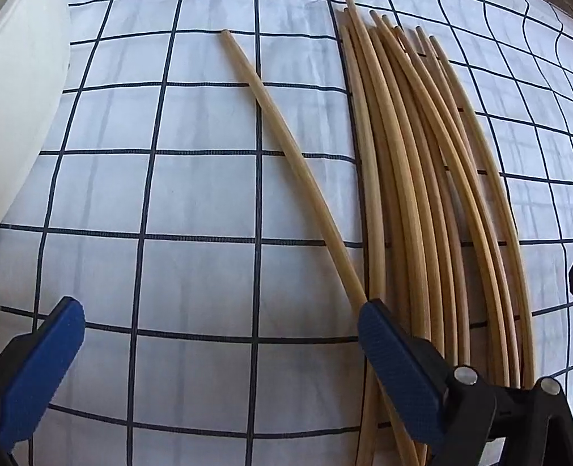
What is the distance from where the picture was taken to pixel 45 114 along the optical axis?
11.6cm

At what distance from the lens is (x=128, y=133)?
0.14 m

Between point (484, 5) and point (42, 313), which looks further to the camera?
point (484, 5)

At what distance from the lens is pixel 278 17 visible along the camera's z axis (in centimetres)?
17.5

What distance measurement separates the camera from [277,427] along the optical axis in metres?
0.12

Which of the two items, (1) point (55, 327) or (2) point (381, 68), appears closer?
(1) point (55, 327)

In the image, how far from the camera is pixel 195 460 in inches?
4.42

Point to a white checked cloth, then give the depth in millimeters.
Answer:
(166, 142), 144 millimeters

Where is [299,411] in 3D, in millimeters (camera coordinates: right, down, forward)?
(8, 70, 124)

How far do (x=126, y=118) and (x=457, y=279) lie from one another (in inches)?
6.70

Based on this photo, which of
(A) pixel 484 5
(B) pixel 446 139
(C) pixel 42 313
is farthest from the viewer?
(A) pixel 484 5

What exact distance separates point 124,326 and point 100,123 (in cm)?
9.6

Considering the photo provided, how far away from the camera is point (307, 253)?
140 millimetres

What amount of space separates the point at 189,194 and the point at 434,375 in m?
0.11

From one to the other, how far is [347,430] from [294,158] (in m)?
0.12

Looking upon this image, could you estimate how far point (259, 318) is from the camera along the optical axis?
0.430 ft

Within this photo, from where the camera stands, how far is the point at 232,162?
0.15 meters

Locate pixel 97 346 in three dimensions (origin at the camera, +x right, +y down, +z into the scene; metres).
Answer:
(-0.073, 0.047, 0.118)
